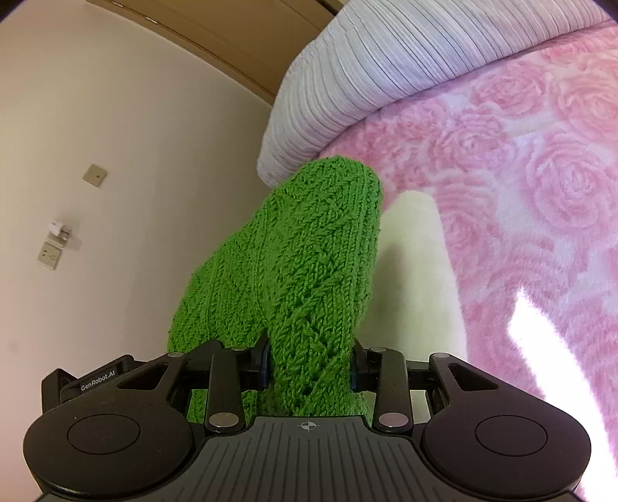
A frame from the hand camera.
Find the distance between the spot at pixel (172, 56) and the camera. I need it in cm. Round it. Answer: 124
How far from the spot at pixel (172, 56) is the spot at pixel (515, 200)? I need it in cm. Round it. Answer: 185
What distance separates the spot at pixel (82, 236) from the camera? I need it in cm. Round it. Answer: 84
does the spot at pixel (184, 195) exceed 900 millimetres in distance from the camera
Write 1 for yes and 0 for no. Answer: 1
